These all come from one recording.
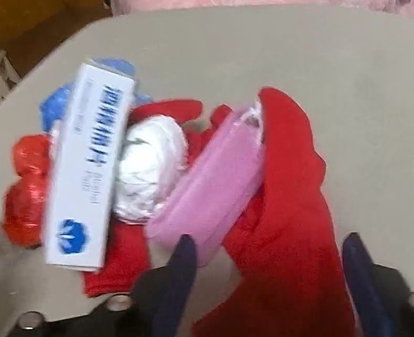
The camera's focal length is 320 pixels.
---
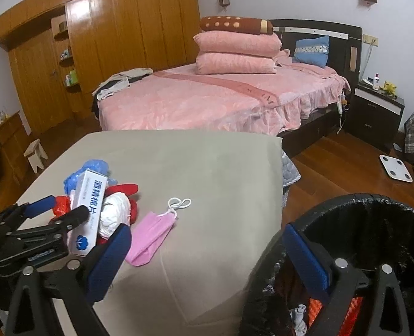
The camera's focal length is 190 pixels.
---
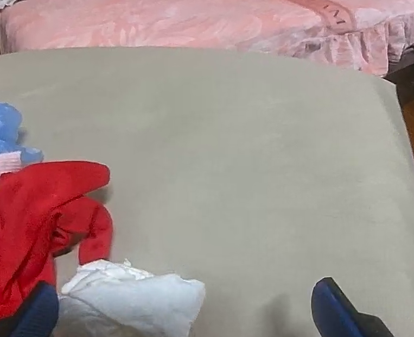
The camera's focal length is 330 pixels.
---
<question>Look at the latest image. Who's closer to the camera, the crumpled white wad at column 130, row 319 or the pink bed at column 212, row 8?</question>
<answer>the crumpled white wad</answer>
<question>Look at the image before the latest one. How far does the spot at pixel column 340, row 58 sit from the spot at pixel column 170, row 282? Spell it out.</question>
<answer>two hundred ten centimetres</answer>
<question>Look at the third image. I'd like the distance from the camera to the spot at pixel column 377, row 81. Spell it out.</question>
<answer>thirty-one centimetres</answer>
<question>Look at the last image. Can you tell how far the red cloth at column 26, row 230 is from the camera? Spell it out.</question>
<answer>fourteen centimetres</answer>
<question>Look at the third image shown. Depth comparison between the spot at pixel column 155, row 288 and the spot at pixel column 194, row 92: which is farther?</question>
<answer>the spot at pixel column 194, row 92</answer>
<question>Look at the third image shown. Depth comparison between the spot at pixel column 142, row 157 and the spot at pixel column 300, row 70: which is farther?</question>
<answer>the spot at pixel column 300, row 70</answer>
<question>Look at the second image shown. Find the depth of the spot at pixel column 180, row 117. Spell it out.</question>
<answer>sixty-six centimetres</answer>
